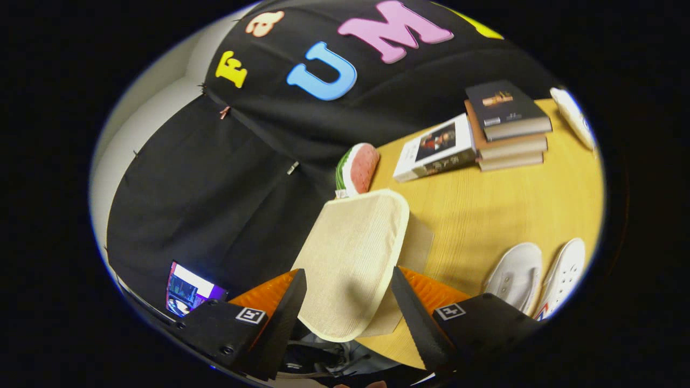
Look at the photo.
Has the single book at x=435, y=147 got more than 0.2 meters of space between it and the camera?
yes

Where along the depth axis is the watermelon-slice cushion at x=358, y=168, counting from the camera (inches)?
24.4 inches

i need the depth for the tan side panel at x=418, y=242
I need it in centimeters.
28.2 centimeters

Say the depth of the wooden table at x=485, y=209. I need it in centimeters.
27.0 centimeters

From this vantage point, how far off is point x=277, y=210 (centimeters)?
100.1 centimeters

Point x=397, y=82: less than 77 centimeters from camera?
yes

